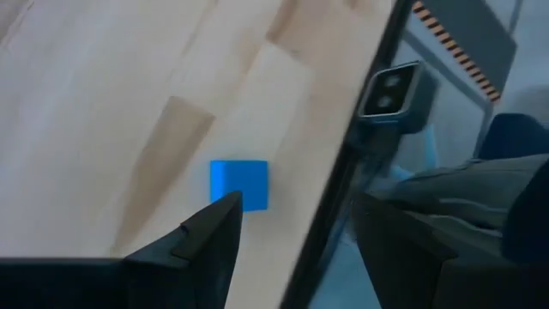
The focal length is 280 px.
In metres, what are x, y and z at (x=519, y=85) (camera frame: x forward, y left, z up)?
(1.566, -1.383, 0.409)

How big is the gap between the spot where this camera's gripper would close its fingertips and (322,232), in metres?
0.118

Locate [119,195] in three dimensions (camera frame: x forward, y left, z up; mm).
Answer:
(163, 93, -22)

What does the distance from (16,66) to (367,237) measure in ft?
0.616

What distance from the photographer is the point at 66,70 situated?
0.152m

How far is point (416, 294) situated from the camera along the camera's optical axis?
0.220 ft

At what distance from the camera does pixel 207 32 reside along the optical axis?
18.3cm

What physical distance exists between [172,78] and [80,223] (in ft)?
0.328

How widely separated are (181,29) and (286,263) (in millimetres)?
177

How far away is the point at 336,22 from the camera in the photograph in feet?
0.738

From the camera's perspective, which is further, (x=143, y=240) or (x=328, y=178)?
(x=328, y=178)

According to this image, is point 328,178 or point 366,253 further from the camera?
point 328,178

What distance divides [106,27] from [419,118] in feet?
0.666

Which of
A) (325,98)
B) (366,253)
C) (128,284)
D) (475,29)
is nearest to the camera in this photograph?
(128,284)

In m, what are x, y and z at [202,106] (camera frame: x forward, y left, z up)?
(0.182, 0.049, 0.033)

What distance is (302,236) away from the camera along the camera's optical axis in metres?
0.213

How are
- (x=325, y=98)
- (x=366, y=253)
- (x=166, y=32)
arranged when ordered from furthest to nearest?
(x=325, y=98) > (x=166, y=32) > (x=366, y=253)

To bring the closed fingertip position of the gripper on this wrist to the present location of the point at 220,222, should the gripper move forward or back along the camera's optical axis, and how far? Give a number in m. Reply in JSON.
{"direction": "back", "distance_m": 0.032}

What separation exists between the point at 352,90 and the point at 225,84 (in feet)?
0.351

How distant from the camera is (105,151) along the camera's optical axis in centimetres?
16.0

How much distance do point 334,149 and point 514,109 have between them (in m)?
1.895

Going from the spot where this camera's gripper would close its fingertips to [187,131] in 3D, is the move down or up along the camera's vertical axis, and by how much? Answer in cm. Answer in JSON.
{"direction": "up", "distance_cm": 3.5}

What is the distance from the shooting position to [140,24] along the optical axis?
167 mm

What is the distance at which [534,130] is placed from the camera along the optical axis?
0.833 metres

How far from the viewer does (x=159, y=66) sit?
0.562ft

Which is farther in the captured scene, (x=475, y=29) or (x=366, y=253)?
(x=475, y=29)

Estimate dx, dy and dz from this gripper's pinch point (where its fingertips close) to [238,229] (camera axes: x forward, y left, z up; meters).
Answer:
(-0.011, 0.024, -0.007)
